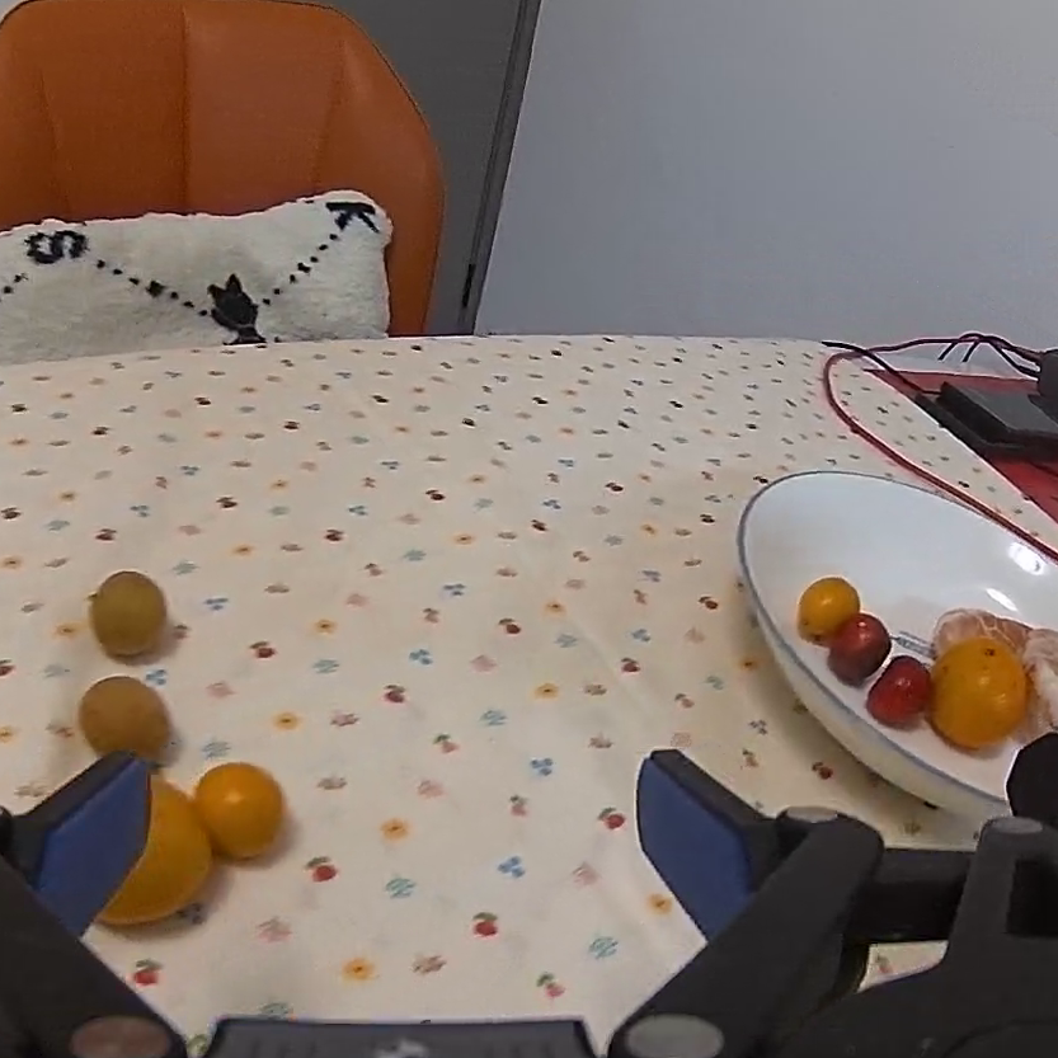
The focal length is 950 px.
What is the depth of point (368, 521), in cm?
38.4
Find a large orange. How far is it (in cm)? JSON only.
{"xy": [978, 676], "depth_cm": 29.9}
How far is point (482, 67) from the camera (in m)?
1.830
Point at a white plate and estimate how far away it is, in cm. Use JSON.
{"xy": [921, 555], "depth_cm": 40.0}
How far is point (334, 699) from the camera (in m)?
0.300
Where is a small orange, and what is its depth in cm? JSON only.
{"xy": [236, 802], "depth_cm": 23.5}
